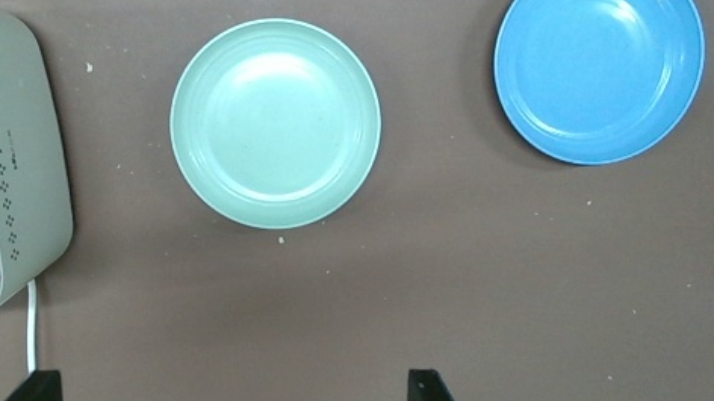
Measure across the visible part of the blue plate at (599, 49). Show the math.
Actual span ~ 19.7 cm
Edges: (495, 58), (704, 58)
Span in the image = 704 - 495 = 209 px
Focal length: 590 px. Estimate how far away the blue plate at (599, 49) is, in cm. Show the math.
Distance = focal length * actual span / span in the image = 590 * 19.7 / 209 = 55.6 cm
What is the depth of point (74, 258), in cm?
59.5
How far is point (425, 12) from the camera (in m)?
0.56
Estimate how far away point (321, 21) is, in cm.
56.4
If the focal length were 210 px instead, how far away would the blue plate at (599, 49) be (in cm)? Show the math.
Distance = focal length * actual span / span in the image = 210 * 19.7 / 209 = 19.8 cm
